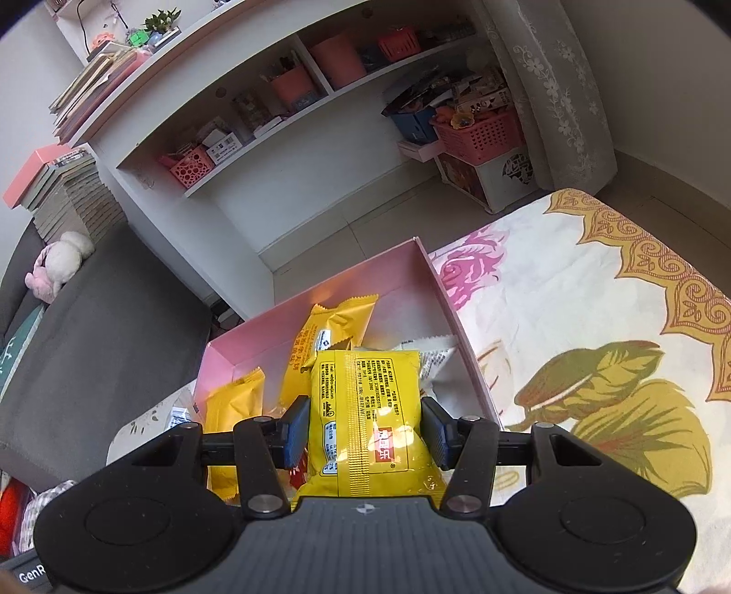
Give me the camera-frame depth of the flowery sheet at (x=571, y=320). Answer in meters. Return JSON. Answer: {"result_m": 0.217}
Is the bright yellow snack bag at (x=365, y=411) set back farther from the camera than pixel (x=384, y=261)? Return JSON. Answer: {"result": false}
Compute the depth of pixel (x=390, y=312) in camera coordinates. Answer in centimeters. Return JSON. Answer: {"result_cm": 31.0}
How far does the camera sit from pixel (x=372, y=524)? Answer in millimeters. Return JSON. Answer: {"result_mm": 51}
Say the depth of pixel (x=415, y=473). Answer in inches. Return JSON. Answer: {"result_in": 4.3}
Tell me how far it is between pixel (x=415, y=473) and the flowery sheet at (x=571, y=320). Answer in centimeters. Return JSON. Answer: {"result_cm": 17.8}
